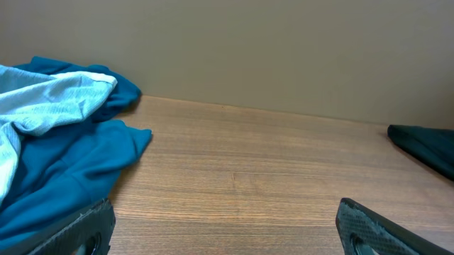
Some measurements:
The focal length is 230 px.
<question>Is 800 millimeters more than the distance from the fingertips to the denim seen at [49, 99]?</question>
<answer>yes</answer>
<question>How far ahead, along the approach direction, is the teal cloth seen at [71, 170] from the gripper fingers? No need to be exact.</question>
<answer>approx. 160 millimeters</answer>
<question>Is the teal cloth seen at [71, 170] leftwards compared to the claw?</question>
<answer>yes</answer>
